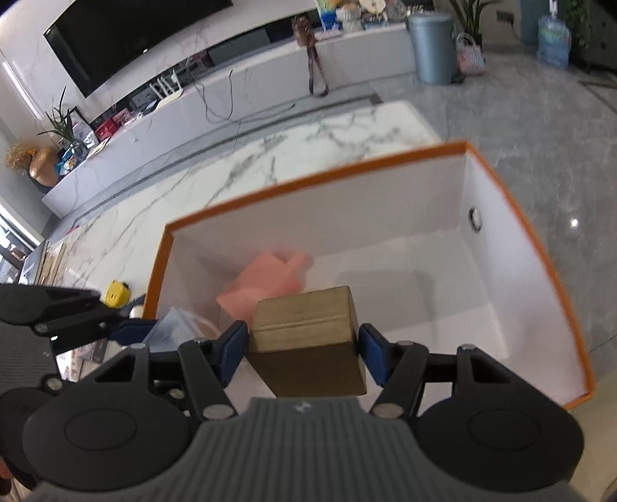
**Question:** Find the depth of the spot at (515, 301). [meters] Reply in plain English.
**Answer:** Along the camera's viewing axis, the spot at (515, 301) is 0.176 m out.

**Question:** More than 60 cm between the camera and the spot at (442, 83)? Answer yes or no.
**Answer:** yes

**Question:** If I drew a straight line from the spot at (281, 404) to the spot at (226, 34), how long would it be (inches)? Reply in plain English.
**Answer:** The spot at (281, 404) and the spot at (226, 34) are 74.4 in apart.

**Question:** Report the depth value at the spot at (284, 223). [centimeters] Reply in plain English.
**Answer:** The depth of the spot at (284, 223) is 26.4 cm.

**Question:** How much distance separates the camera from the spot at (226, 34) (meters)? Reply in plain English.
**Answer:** From the lens, the spot at (226, 34) is about 1.280 m away.

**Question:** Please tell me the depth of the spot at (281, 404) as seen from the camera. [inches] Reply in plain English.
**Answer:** In camera coordinates, the spot at (281, 404) has a depth of 2.5 in.

